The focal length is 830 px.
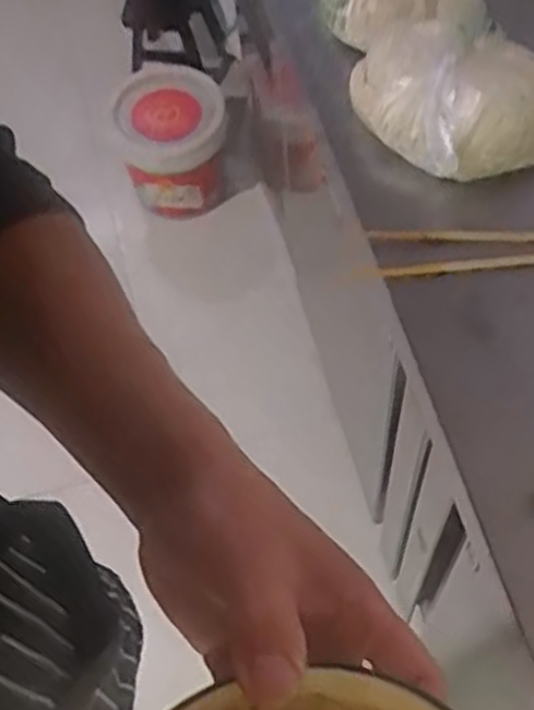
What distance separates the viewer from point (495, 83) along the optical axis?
708 millimetres

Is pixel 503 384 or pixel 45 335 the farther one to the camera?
pixel 503 384

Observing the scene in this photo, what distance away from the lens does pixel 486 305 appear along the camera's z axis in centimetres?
69.6

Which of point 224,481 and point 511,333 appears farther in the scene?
point 511,333

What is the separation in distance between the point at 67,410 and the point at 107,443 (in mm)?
35

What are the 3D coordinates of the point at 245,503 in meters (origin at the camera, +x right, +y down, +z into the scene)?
(-0.008, 0.057, 0.317)

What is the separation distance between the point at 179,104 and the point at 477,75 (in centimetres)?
98.9

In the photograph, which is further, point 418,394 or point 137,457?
point 418,394

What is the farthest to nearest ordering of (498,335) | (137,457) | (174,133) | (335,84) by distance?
(174,133)
(335,84)
(498,335)
(137,457)

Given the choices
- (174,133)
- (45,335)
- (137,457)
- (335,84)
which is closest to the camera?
(137,457)

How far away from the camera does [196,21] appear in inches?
73.53

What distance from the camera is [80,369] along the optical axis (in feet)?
1.312

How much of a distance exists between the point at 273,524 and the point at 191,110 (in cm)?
139.7

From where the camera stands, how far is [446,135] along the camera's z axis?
0.709m

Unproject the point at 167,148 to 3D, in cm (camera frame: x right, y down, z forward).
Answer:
(-17.6, -37.0, 156.8)

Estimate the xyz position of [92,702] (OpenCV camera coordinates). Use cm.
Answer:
(-11.5, 23.2, 54.8)

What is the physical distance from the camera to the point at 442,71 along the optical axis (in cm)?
71.9

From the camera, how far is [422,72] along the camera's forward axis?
726mm

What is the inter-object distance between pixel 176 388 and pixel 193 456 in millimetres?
44

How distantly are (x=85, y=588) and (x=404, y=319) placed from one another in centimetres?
34.1

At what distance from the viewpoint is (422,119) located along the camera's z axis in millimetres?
722

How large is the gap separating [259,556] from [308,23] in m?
0.699

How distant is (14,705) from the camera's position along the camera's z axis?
1.496ft
